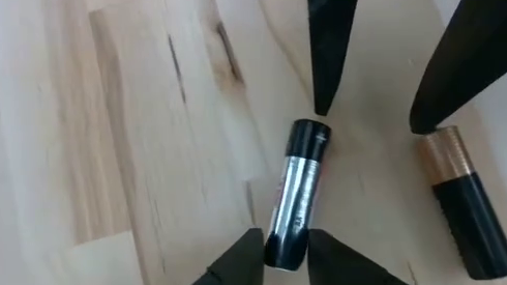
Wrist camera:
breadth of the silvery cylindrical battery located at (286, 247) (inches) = 0.5
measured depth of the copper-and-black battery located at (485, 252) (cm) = 10.2
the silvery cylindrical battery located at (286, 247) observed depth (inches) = 4.1
